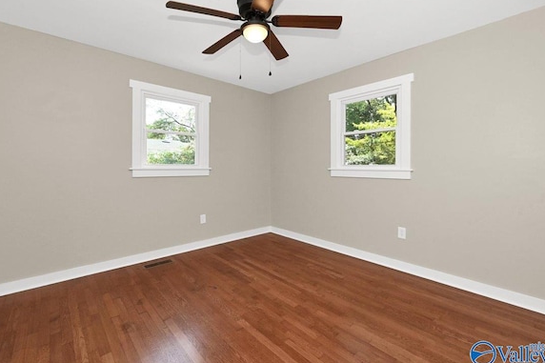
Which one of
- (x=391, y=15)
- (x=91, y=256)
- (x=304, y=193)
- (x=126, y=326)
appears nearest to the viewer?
(x=126, y=326)

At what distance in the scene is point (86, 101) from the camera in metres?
2.75

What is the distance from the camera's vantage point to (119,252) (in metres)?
3.05

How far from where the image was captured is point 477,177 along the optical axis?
255cm

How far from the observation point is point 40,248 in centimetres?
253

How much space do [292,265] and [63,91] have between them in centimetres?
327

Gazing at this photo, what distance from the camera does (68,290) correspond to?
245 centimetres

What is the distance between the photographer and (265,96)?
4650 mm

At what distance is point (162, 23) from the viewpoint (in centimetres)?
238

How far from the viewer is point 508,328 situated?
6.64 ft

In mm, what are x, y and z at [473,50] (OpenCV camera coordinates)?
(1989, -1302, 2525)

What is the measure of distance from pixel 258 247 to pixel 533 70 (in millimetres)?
3575

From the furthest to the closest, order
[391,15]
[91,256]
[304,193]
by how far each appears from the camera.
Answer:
[304,193] > [91,256] > [391,15]

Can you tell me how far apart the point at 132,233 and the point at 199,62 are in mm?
2398

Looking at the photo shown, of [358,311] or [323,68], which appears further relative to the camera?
[323,68]

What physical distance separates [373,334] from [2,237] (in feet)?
11.2

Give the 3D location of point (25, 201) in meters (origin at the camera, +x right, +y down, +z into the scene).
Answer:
(-2.48, 0.20, 2.43)

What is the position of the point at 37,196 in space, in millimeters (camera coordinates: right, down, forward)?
(-2416, 154, 2498)

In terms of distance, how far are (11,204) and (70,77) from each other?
4.68 feet

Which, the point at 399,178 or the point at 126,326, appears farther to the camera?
the point at 399,178

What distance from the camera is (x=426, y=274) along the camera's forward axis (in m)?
2.89

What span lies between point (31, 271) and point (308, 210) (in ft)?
11.4

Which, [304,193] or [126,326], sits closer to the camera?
[126,326]
